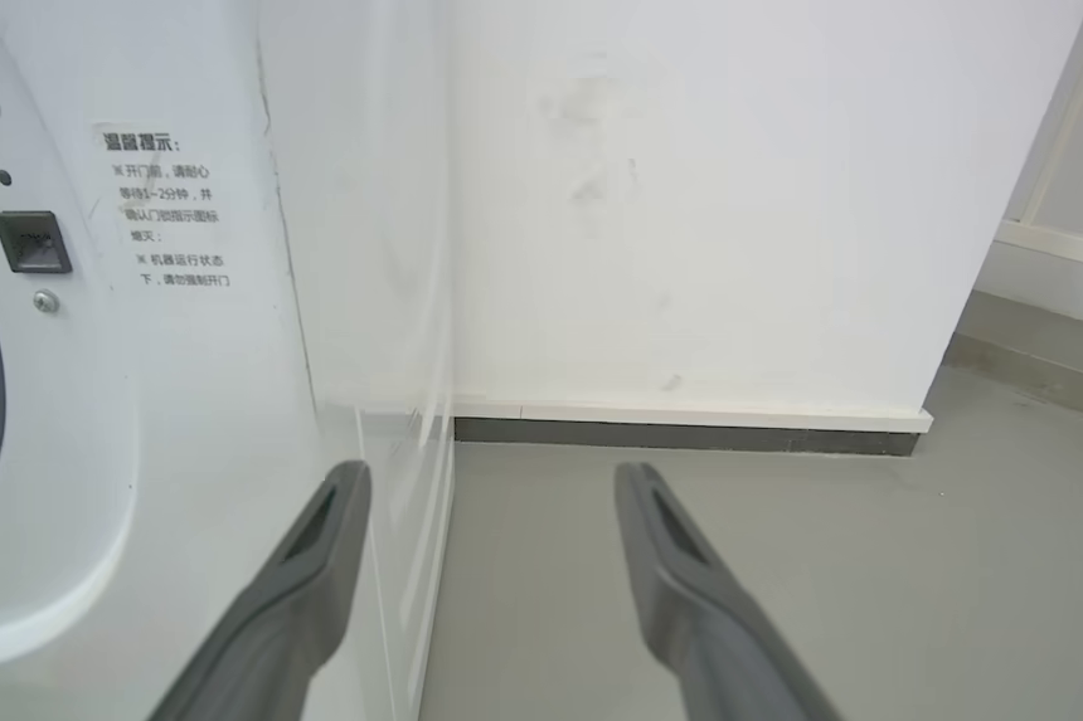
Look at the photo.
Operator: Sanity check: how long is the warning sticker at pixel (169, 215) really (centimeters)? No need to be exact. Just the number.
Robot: 5
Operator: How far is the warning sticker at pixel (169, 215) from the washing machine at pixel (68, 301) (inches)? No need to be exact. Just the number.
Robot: 3
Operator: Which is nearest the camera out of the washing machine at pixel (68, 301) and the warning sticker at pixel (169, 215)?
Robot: warning sticker
